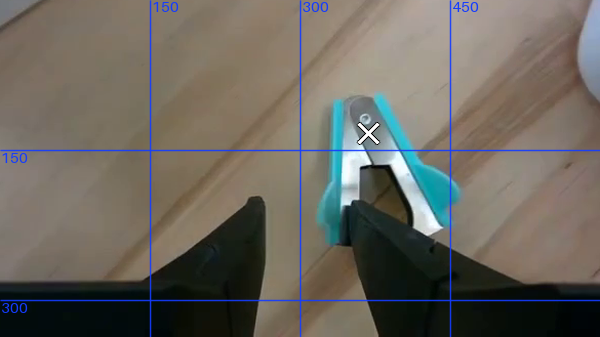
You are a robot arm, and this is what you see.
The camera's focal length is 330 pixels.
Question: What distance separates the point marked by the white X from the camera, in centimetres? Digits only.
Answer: 13

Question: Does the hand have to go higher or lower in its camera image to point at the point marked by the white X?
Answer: up

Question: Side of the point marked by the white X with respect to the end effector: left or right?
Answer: right

